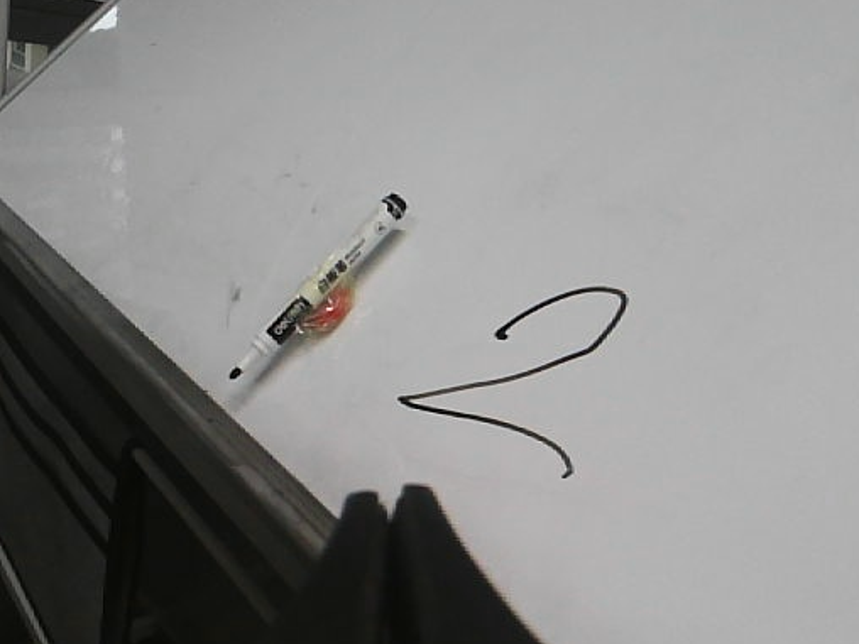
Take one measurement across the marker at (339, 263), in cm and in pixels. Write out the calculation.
True size ≈ 13.6 cm
Edge pixels: (230, 377), (401, 199)
Apparent size = √((401 − 230)² + (377 − 199)²) = 247 px
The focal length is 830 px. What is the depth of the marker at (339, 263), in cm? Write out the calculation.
Depth = focal length × true size ÷ apparent size = 830 × 13.6 ÷ 247 = 45.7 cm
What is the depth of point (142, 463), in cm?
60.9
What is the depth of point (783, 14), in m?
0.435
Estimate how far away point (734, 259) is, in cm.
36.9
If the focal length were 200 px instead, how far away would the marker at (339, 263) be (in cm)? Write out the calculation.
Depth = focal length × true size ÷ apparent size = 200 × 13.6 ÷ 247 = 11.0 cm
